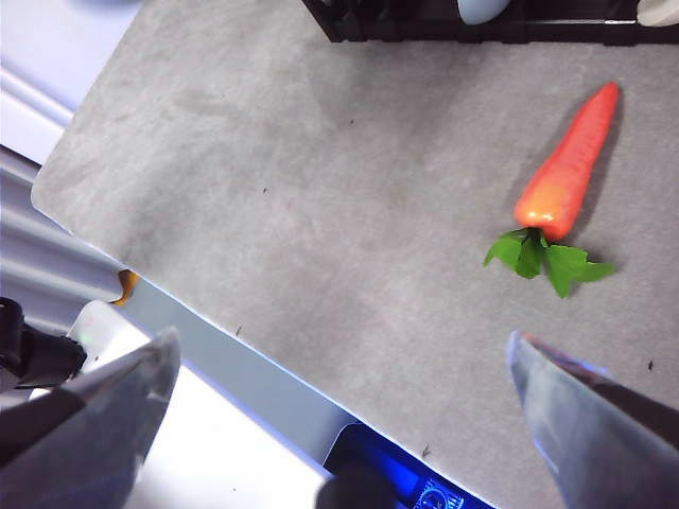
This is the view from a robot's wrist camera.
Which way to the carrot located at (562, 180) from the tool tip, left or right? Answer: Right.
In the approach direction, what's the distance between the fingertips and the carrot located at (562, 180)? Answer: 22.6 cm.
